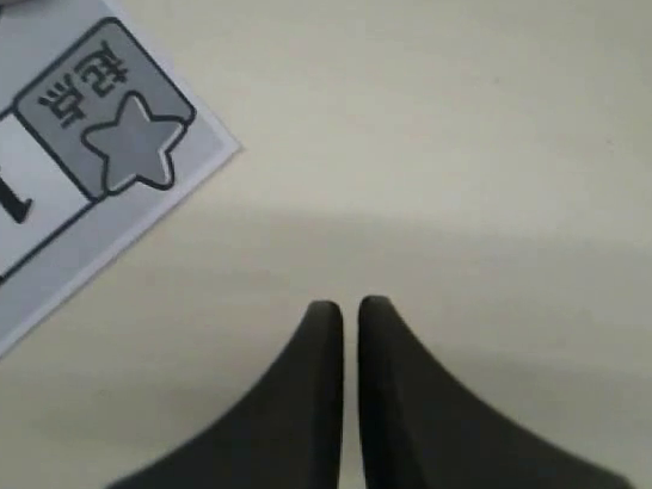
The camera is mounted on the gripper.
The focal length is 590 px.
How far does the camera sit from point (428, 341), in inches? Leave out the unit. 9
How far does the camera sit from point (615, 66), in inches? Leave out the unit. 9
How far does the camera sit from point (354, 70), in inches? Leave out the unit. 9
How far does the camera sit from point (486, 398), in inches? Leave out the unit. 9
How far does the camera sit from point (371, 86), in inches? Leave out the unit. 9
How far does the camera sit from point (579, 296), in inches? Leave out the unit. 9
